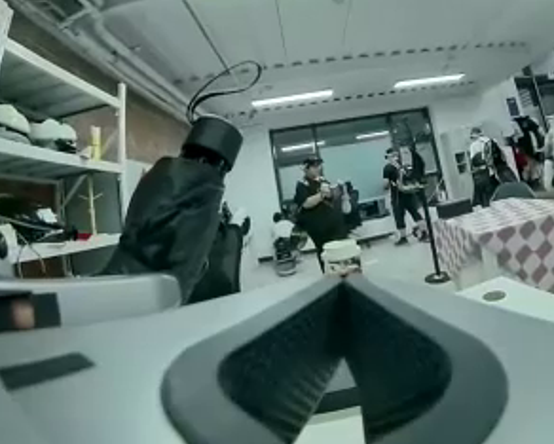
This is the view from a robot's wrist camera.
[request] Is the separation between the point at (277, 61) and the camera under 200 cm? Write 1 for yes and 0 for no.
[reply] 0
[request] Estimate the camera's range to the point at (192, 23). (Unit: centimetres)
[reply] Measured from the camera, the point at (192, 23) is 237.1 cm away.
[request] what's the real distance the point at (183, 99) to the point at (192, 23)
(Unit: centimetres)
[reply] A string stretched from the point at (183, 99) to the point at (192, 23) would measure 112.6 cm.
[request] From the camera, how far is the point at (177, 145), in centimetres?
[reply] Seen from the camera, the point at (177, 145) lies at a depth of 417.3 cm.
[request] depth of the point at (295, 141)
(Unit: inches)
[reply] The range from the camera to the point at (295, 141) is 179.7 in.
